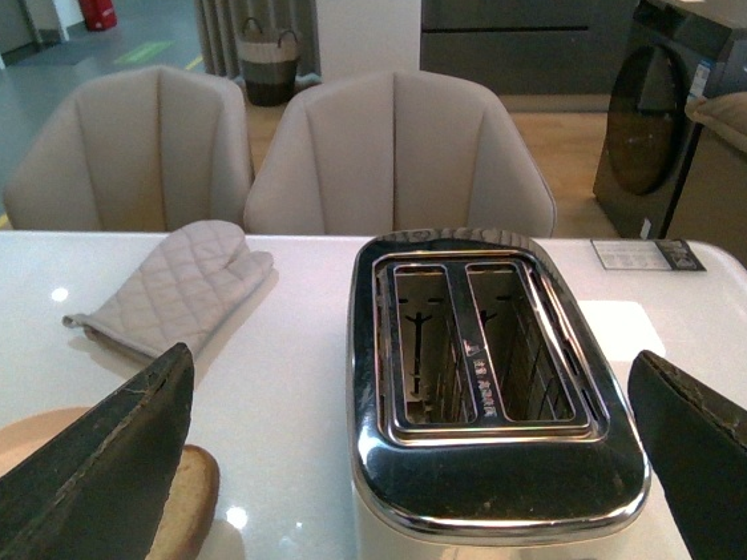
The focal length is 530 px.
Is the toaster located at 487,375 located at a straight-line distance greater than 30 cm from the gripper's fingertips? (Y/N) Answer: N
which way to slide the bread located at 188,500 so it lines up with the gripper, left or right in the photo? Answer: right
Looking at this image, if the gripper moves 7 cm forward, will the fingertips travel beyond the bread located at 188,500? (Y/N) Answer: N
In this photo, which way must the toaster located at 487,375 travel vertically to reach the bread located at 188,500: up or down? Answer: down
